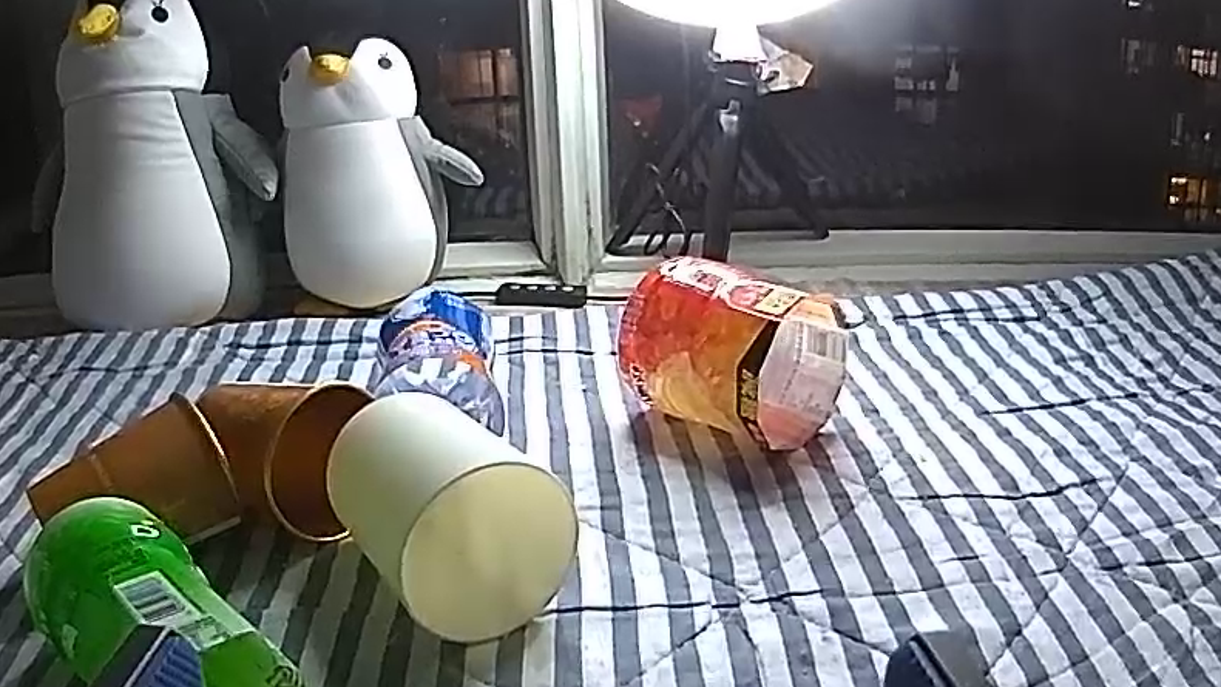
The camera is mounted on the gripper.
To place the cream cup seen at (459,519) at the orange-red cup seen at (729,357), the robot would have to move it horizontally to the right in the image.
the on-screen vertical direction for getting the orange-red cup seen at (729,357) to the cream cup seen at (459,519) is down
